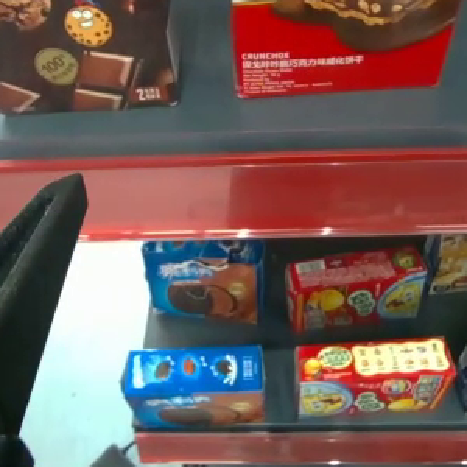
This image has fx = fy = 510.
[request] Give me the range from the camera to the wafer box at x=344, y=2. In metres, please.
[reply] 0.205 metres
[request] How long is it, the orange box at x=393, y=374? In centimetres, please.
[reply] 14.5 centimetres
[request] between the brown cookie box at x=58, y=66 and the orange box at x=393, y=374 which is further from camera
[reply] the orange box
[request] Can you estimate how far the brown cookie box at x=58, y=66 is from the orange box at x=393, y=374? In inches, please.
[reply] 15.2 inches
